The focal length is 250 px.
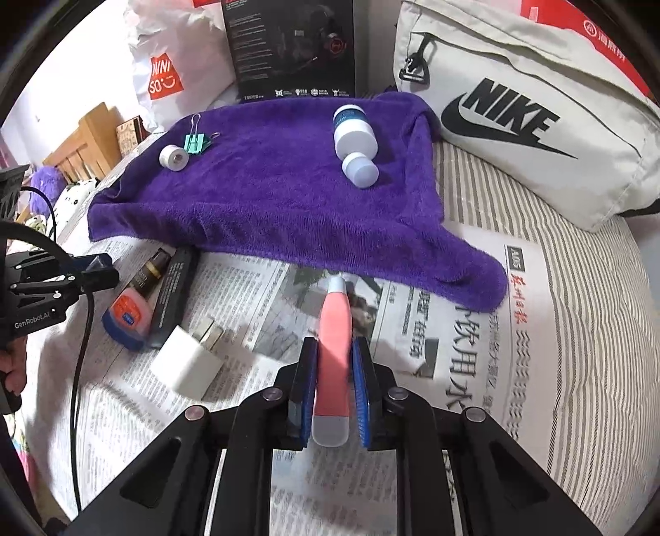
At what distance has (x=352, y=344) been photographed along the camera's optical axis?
0.392 feet

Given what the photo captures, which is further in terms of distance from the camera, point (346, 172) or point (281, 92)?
point (281, 92)

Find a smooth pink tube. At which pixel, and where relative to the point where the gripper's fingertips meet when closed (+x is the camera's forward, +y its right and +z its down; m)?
(335, 330), offset (-0.006, -0.001, -0.012)

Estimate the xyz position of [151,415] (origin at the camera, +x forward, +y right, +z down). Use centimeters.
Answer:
(10.3, -10.7, 7.9)

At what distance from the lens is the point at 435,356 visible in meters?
0.121

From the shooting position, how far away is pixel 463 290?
126 millimetres

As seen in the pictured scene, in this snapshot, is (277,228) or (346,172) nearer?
(277,228)

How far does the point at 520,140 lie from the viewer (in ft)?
0.539

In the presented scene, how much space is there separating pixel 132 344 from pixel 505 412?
0.223 meters

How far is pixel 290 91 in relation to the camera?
324 mm

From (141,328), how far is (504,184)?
0.331 metres

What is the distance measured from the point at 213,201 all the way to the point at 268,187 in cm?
5.1

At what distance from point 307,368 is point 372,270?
2.88 inches

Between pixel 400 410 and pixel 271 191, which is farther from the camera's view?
pixel 271 191

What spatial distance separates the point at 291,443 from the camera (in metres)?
0.063

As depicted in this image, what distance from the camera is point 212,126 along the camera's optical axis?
276mm

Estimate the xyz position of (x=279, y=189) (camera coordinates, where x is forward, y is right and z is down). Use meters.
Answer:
(0.196, -0.046, -0.075)

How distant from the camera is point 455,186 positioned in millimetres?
198
